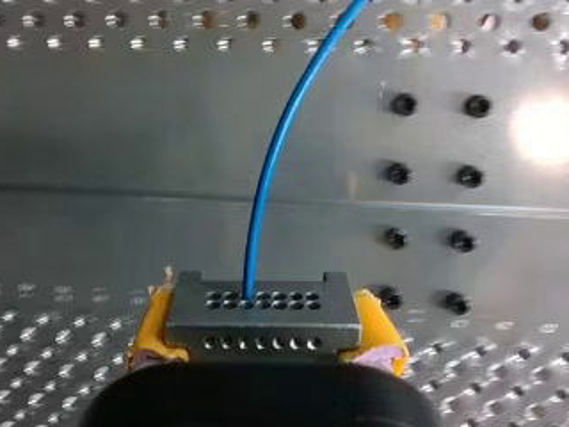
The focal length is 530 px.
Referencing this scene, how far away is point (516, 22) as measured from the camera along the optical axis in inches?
9.01

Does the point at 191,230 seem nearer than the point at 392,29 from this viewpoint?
No

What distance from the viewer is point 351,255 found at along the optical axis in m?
0.26

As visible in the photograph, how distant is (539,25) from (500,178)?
64 millimetres

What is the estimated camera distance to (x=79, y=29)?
243 millimetres

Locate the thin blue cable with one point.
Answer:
[269, 168]

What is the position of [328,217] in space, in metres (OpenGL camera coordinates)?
(0.020, -0.002, -0.253)

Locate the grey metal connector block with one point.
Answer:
[264,314]

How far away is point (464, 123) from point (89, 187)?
0.18 metres

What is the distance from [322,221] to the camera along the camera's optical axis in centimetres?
25.4

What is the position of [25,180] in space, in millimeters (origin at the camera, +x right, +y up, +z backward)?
(-129, 16, -261)

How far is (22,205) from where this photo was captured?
0.867 ft

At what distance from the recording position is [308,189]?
25.1 centimetres

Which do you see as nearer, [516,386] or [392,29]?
[392,29]

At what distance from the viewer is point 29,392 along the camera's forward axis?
289mm

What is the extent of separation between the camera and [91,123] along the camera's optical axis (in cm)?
25.2

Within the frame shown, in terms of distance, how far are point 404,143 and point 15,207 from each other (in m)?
0.19

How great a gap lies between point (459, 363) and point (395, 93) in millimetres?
133
